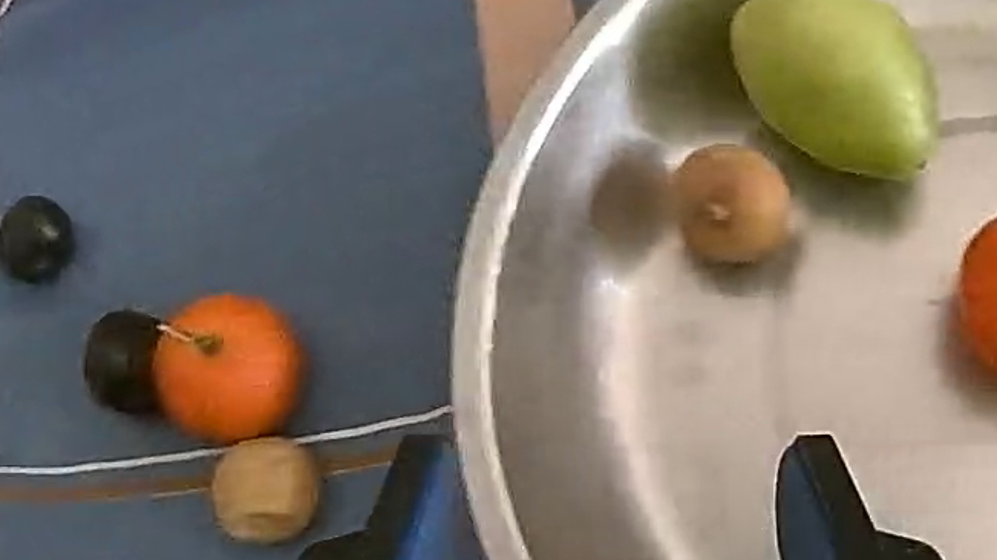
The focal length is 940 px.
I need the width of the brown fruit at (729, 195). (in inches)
0.9 in

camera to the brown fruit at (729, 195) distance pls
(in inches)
7.5 in

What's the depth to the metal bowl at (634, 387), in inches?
7.7 in

